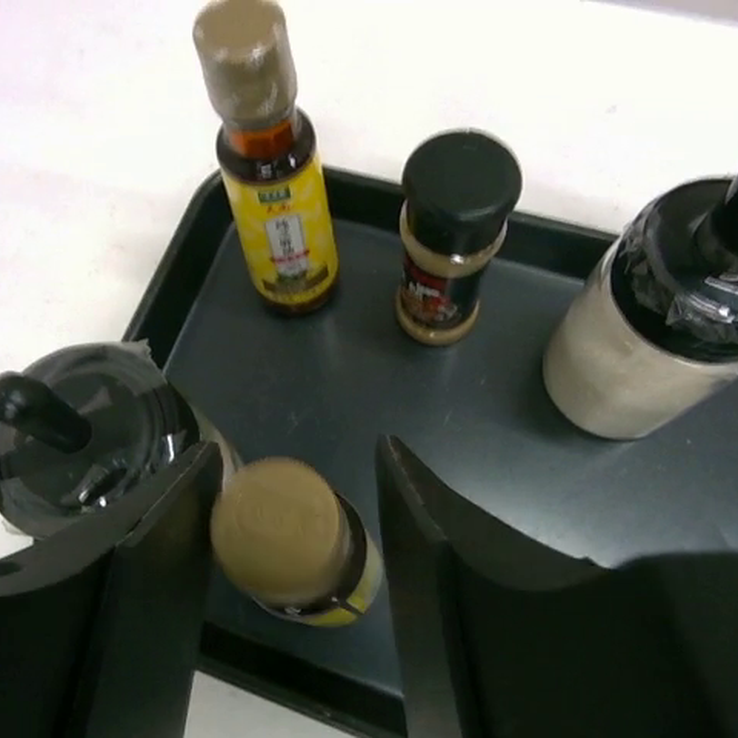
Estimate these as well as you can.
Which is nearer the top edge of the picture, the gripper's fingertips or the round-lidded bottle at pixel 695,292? The round-lidded bottle at pixel 695,292 is nearer the top of the picture than the gripper's fingertips.
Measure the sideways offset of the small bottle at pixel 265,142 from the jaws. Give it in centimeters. For the small bottle at pixel 265,142: 1.2cm to the left.
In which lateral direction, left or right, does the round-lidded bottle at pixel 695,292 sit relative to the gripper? Should be right.
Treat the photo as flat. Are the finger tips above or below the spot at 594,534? The finger tips appear above the spot at 594,534 in the photo.
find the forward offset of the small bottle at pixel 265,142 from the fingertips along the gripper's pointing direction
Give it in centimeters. 11.1cm in the pointing direction.
